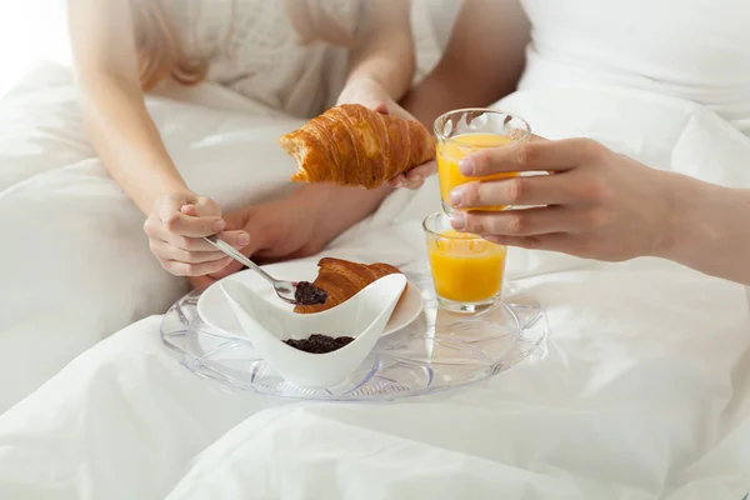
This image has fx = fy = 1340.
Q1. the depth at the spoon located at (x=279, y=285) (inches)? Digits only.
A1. 45.8

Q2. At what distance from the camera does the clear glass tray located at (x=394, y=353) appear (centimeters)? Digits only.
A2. 109.1

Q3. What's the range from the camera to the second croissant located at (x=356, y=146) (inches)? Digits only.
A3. 45.0

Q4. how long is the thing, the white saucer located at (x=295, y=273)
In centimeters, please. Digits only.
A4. 18.7

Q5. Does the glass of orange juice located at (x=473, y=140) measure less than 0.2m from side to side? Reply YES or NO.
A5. YES.

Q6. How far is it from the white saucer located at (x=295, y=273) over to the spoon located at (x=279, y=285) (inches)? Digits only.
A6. 1.9

